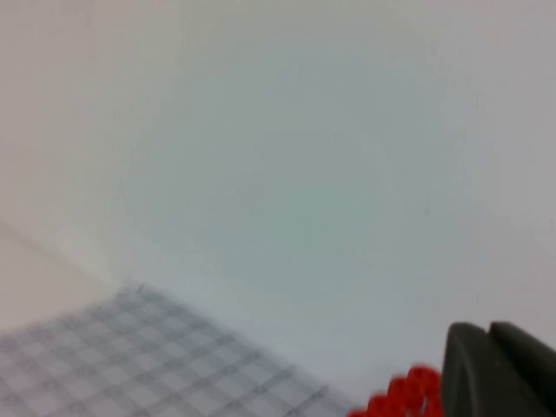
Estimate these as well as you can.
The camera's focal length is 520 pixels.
depth to point x=487, y=34 ... 38.8 cm
depth of point x=36, y=380 ... 53.9 cm
viewer distance to point x=110, y=129 ... 67.1 cm
estimated depth of point x=267, y=261 ... 57.6 cm
distance between point x=110, y=129 and point x=267, y=261 ... 27.4 cm
line length point x=36, y=380 to point x=446, y=100 ... 47.4 cm
estimated depth of point x=133, y=319 ... 67.2 cm
point x=446, y=100 depth value ... 41.9 cm
